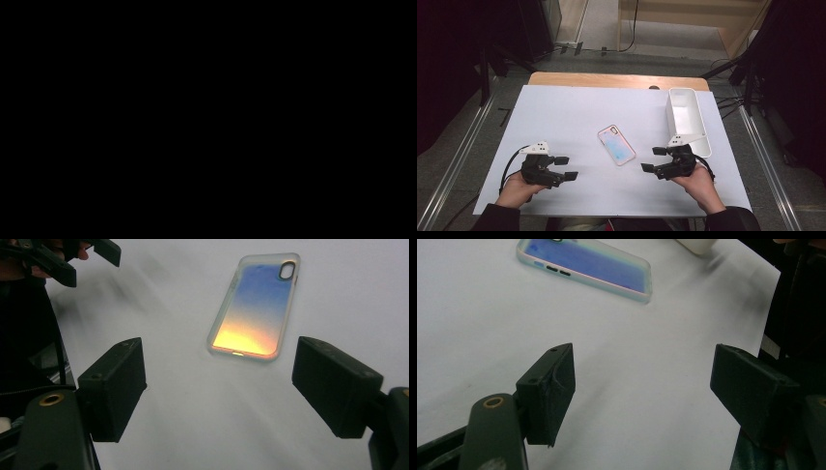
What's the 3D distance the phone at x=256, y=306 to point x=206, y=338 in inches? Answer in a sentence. Going straight from the phone at x=256, y=306 to point x=206, y=338 covers 2.7 inches.
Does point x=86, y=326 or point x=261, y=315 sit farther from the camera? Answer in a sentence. Given point x=86, y=326 and point x=261, y=315, the farther one from the lens is point x=86, y=326.
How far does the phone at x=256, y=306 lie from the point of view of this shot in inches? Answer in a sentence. From the lens, the phone at x=256, y=306 is about 9.3 inches away.
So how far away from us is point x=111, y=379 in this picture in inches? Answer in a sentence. The distance from the camera to point x=111, y=379 is 2.8 inches.
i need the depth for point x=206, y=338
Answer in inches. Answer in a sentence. Point x=206, y=338 lies at roughly 9.2 inches from the camera.
